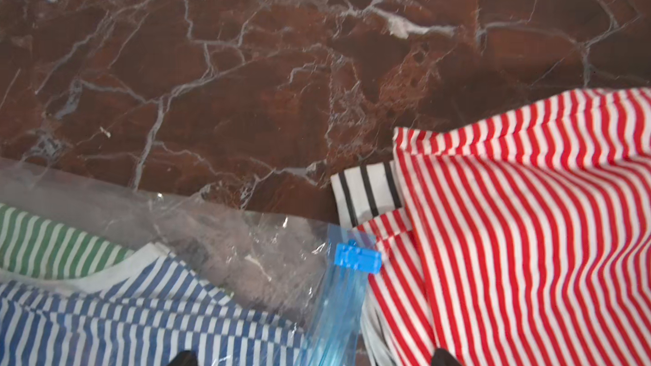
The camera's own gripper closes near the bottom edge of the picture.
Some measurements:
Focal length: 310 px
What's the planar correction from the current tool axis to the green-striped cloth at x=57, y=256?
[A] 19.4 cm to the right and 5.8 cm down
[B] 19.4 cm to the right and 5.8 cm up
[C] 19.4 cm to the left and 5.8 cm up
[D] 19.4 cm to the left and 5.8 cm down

D

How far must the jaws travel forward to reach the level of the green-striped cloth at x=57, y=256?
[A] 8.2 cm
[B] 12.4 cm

B

